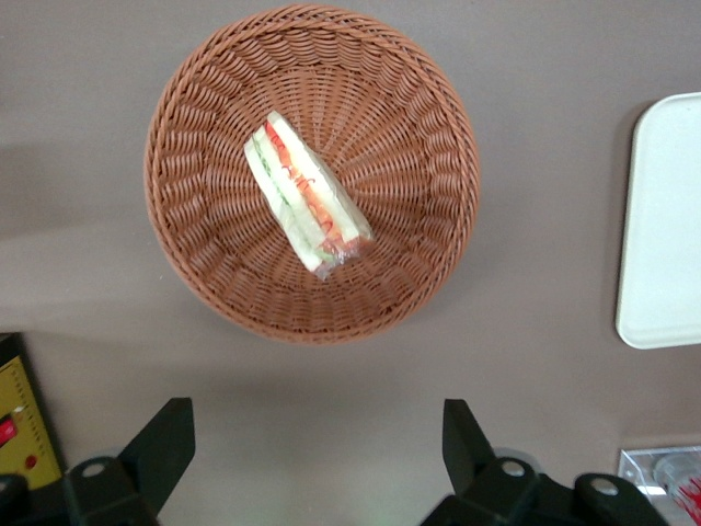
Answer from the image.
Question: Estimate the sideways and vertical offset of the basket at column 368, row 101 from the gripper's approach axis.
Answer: Move the gripper 2.7 centimetres to the right and 16.5 centimetres up.

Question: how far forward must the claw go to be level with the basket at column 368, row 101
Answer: 25.1 centimetres more.

